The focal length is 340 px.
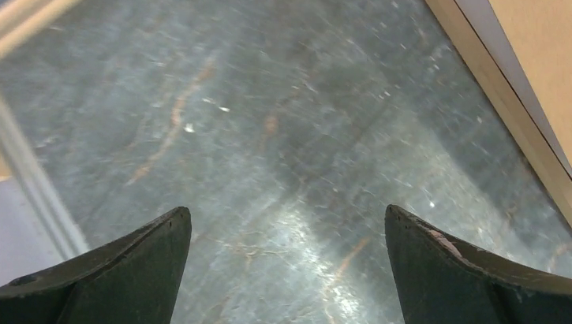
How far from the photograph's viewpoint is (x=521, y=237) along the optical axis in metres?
0.360

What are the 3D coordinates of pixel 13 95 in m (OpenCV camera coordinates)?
(-0.338, -0.082, 0.425)

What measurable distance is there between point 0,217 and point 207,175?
10.29 inches

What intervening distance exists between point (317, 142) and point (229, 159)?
0.339 feet

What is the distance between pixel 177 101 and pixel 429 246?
14.25 inches

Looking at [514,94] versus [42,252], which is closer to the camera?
[514,94]

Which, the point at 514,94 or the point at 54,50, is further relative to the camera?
the point at 54,50

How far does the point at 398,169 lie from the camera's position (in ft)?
1.232

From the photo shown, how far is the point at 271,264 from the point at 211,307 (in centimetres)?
8.9

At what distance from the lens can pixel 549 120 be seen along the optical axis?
0.243 metres

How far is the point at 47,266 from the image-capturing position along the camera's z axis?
16.63 inches

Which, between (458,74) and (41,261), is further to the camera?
(41,261)

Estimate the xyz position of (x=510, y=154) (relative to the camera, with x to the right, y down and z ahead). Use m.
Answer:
(0.243, -0.008, 0.364)

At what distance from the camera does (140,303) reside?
0.318ft

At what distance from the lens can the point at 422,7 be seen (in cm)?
37.8

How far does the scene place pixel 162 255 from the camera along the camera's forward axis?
11.3 cm

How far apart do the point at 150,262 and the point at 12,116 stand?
447 mm

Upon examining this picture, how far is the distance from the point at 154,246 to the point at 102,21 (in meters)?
0.408

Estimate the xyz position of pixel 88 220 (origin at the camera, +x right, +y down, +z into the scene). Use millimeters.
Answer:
(-239, 71, 411)

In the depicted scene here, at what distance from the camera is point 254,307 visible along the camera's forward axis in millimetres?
388

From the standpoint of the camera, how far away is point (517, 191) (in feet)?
1.188
